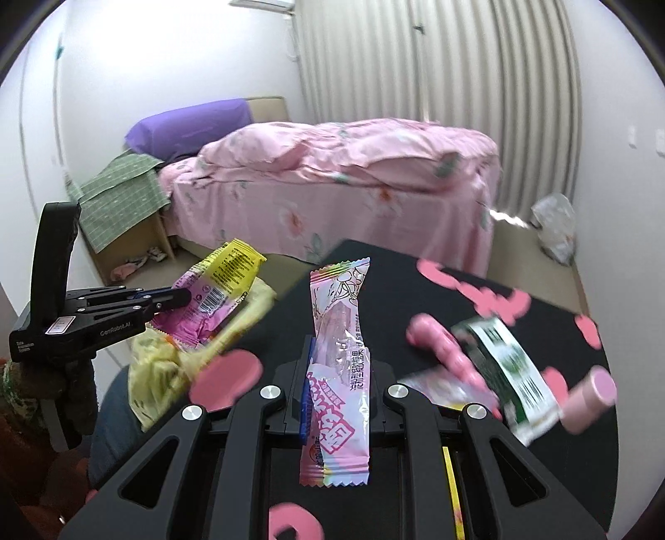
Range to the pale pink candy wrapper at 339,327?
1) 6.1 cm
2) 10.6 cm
2
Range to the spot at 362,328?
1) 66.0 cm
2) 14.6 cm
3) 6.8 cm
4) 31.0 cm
4
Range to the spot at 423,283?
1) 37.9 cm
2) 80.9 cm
1
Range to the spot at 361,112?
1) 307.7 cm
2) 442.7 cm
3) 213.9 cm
3
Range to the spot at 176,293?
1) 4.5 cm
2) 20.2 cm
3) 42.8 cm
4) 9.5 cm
2
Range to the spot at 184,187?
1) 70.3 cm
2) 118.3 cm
2
